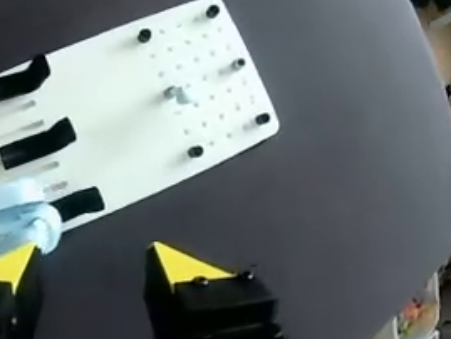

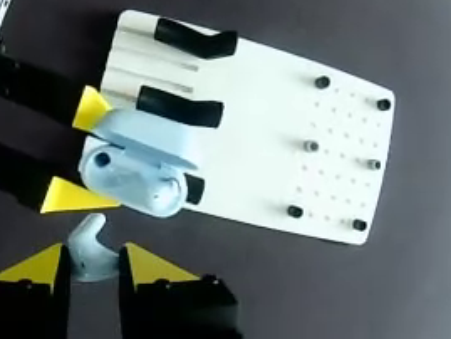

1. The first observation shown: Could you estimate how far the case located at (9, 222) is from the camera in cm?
14.6 centimeters
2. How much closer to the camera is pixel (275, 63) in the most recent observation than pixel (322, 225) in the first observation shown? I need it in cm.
8.6 centimeters
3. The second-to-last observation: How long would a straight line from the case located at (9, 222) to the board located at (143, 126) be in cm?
18.7 centimeters
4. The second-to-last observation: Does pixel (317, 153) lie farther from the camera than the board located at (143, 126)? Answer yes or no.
Yes
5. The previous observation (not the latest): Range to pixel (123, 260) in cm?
31.9 centimeters
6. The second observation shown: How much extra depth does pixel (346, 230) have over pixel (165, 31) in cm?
7.7 centimeters
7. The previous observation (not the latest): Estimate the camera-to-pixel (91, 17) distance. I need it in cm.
30.6 centimeters
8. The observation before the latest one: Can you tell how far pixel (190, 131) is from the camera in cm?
33.6 centimeters
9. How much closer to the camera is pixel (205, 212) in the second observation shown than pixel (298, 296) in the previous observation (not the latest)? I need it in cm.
8.4 centimeters
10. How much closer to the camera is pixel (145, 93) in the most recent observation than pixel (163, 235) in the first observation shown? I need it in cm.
6.3 centimeters
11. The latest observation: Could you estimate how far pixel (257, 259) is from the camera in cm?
33.5 centimeters
